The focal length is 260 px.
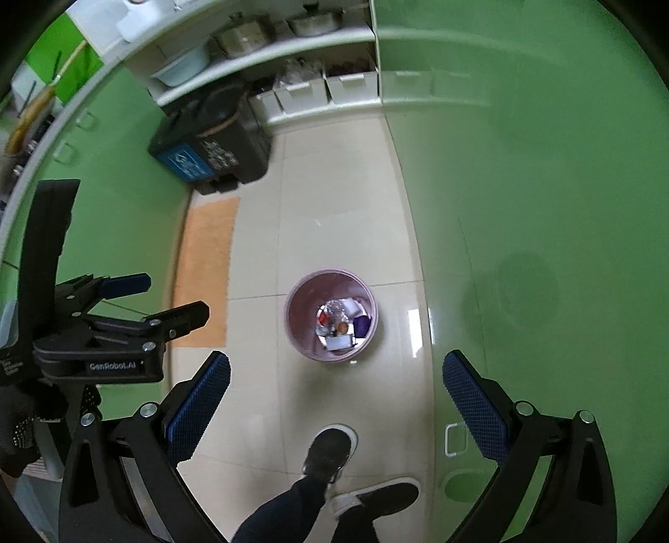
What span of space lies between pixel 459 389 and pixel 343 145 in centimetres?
104.4

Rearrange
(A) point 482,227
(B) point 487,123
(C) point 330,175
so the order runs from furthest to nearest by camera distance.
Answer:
(C) point 330,175
(A) point 482,227
(B) point 487,123

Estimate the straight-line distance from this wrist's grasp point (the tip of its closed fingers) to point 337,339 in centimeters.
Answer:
59.2

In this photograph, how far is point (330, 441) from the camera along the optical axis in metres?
0.617

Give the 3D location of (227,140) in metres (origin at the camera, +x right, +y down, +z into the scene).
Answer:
(-0.381, -0.491, 0.730)

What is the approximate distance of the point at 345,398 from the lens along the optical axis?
68.7cm

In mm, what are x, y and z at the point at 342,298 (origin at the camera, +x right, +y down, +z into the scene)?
(15, 43, 723)

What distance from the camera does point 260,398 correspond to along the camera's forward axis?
0.724 meters

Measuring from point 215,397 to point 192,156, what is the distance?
0.966m

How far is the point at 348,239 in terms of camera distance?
2.692ft

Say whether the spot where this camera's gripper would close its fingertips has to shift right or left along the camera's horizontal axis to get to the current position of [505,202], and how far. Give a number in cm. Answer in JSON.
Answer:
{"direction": "right", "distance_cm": 16.2}

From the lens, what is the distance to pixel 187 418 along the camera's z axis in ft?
0.215

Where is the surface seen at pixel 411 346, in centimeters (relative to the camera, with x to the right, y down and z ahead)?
(21.2, 18.1, 69.9)

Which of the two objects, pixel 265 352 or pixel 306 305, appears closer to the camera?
pixel 306 305

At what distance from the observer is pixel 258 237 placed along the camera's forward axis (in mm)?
881

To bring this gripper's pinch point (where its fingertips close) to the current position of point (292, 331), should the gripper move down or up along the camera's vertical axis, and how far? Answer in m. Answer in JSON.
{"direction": "down", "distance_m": 0.077}

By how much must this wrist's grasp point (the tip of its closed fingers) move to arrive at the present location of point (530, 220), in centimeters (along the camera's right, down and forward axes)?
(15.8, -8.8, 3.4)

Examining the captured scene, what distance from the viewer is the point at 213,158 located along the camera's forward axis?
785 millimetres

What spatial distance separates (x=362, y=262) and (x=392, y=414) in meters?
0.464

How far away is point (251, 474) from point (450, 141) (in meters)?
1.025

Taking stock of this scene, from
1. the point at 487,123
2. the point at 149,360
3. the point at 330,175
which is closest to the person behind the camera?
the point at 149,360

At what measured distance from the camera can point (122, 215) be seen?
23.84 inches

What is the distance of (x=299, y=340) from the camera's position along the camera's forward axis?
61.3 centimetres

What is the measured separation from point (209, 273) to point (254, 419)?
548mm

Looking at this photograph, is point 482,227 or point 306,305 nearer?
point 482,227

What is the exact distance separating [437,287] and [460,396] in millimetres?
507

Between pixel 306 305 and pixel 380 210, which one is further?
pixel 380 210
